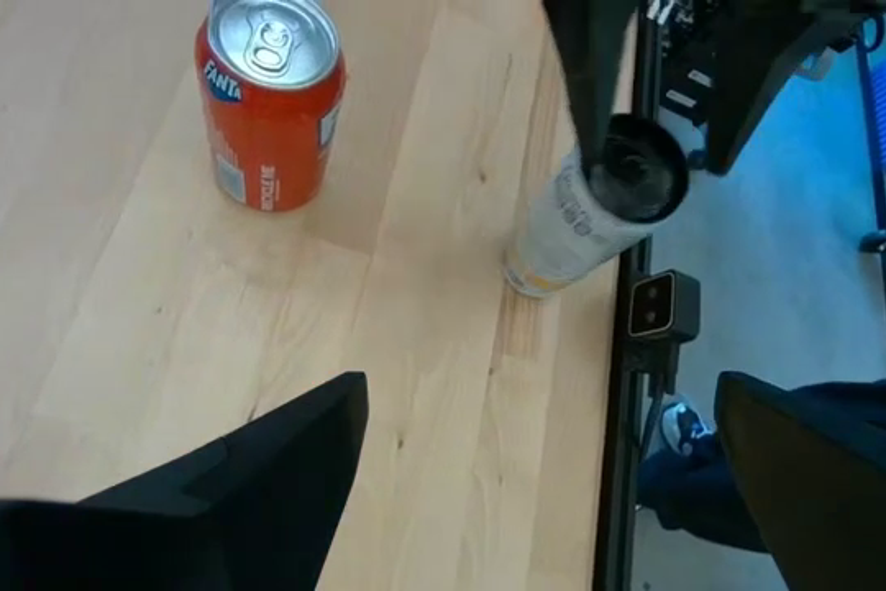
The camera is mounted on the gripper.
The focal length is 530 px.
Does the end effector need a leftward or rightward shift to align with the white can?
Right.
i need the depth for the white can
289 millimeters.
